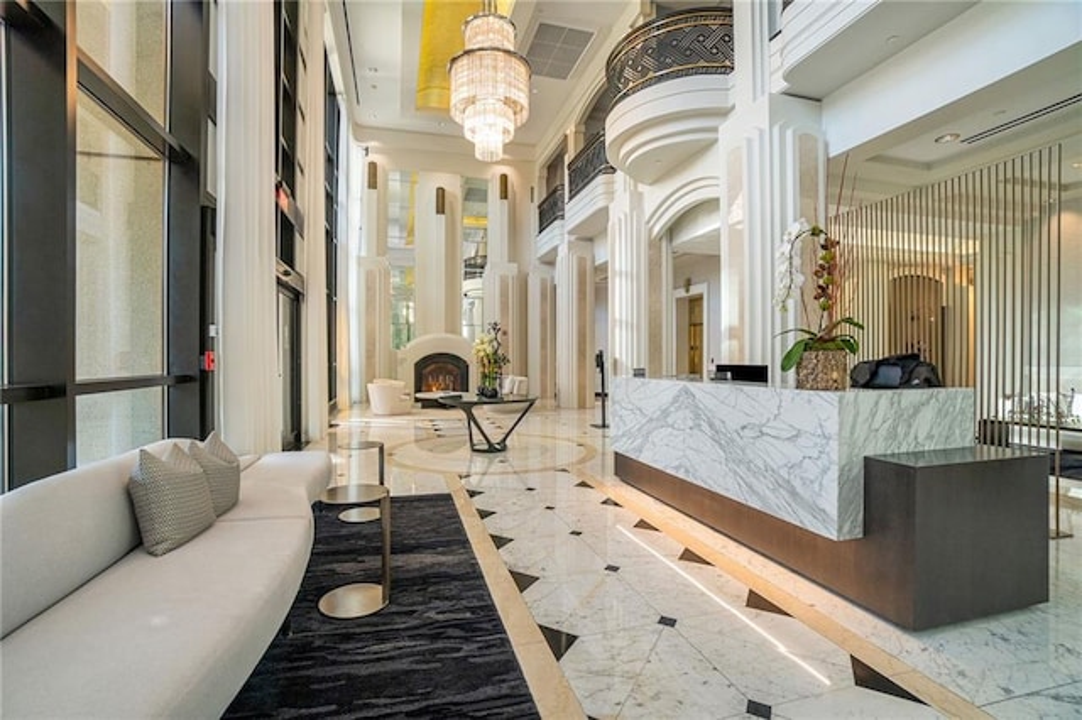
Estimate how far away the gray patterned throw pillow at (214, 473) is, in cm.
254.9
